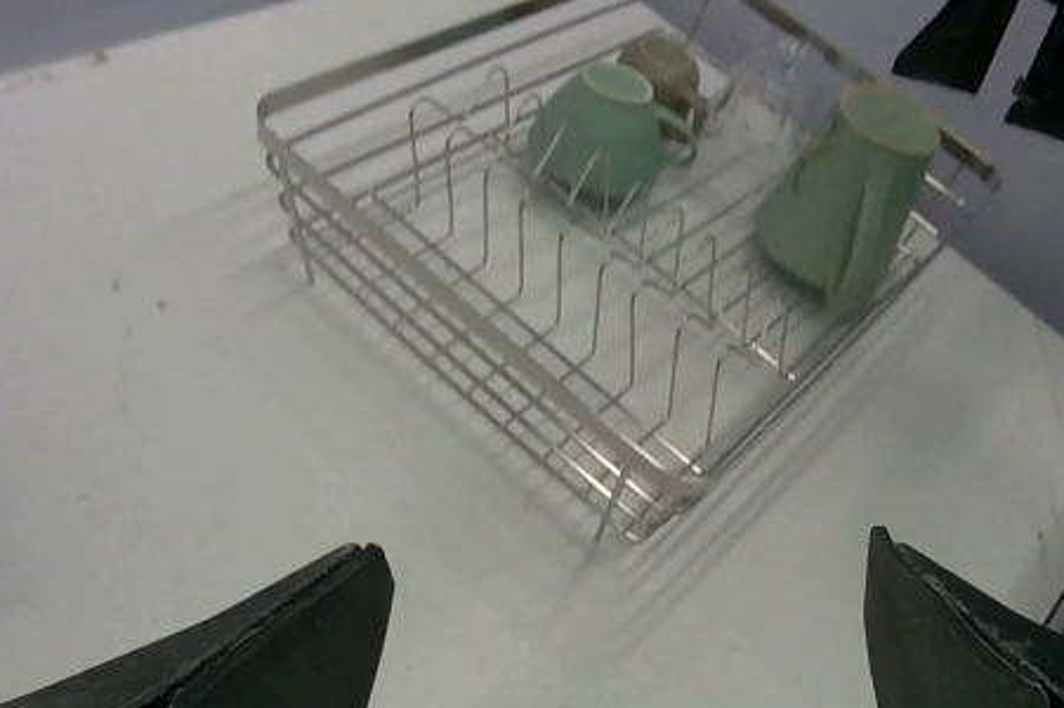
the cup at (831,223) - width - 8.2 cm
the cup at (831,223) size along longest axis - 13.8 cm
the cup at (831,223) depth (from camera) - 61.3 cm
